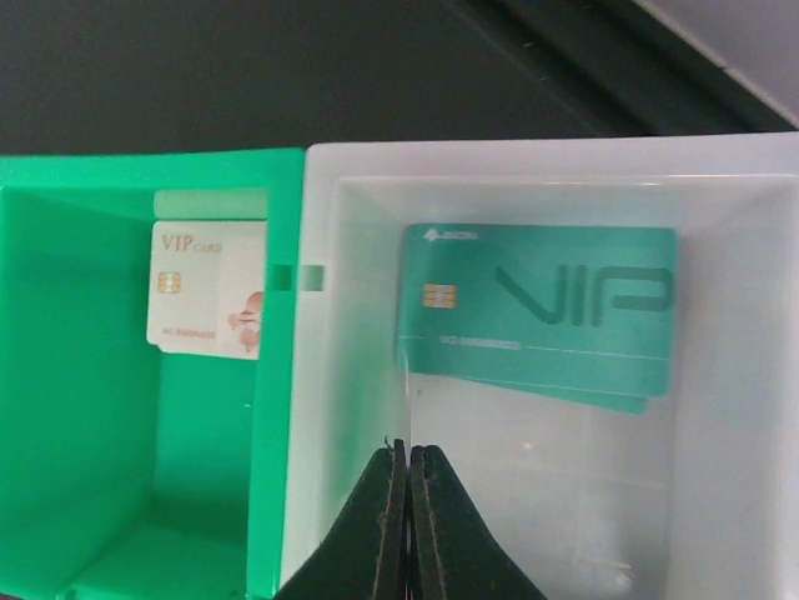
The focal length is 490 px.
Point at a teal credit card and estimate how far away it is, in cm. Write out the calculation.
Location: (553, 311)
Endpoints: (399, 304), (672, 322)
Apparent size = sqrt((672 - 399)^2 + (322 - 304)^2) = 274 px
Actual size: about 9.0 cm
Distance from the camera = focal length * actual size / apparent size = 490 * 9.0 / 274 = 16.1 cm
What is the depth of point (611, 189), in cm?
11.3
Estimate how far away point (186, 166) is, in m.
0.141
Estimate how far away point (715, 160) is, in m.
0.102
